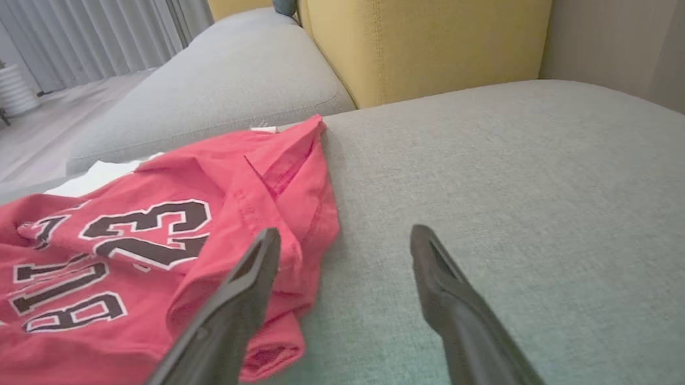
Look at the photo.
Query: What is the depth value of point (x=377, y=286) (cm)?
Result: 17.5 centimeters.
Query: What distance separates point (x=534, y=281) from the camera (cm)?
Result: 16.6 centimeters.
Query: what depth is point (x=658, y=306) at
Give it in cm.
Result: 14.7 centimeters.
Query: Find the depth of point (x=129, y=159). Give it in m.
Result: 0.562 meters.
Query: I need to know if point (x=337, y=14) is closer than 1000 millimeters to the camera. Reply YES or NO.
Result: YES.
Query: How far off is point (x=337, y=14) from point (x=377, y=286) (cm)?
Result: 63.1 centimeters.
